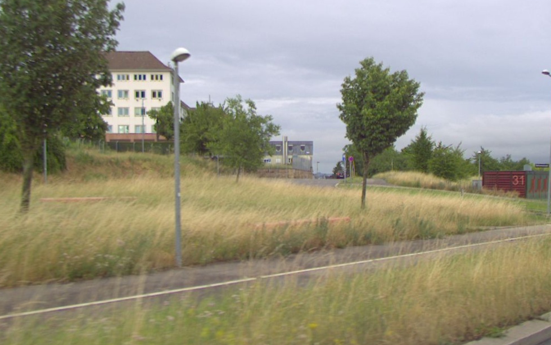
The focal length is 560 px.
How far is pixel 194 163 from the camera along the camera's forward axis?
59484 mm

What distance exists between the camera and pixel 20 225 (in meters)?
10.5

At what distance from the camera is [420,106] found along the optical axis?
72.6ft

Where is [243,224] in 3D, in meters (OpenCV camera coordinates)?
(-0.71, 1.11, 12.41)

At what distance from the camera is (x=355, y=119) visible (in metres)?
21.3

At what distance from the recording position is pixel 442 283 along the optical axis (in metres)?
7.84

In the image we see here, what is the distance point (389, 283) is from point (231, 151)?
3012 cm

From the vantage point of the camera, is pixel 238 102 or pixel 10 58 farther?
pixel 238 102

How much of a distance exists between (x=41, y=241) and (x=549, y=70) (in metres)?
31.3

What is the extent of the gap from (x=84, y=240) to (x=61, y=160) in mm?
31113

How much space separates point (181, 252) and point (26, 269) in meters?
3.02

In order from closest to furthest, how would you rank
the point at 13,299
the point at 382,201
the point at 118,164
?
the point at 13,299
the point at 382,201
the point at 118,164

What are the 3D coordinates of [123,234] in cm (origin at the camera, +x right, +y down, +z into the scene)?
(-311, 123, 1143)

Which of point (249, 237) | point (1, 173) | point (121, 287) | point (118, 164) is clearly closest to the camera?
point (121, 287)

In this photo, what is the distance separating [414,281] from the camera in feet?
23.8

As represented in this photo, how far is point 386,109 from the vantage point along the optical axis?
20752 mm

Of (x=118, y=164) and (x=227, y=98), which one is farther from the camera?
(x=118, y=164)

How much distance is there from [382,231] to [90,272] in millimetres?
8855

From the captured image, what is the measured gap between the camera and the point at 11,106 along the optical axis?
515 inches

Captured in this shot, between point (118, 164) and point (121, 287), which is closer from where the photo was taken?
point (121, 287)

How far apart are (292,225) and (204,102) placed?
55.7 metres

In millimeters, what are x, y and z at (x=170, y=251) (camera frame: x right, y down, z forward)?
(-2148, 1554, 11378)

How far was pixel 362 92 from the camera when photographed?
2197 cm
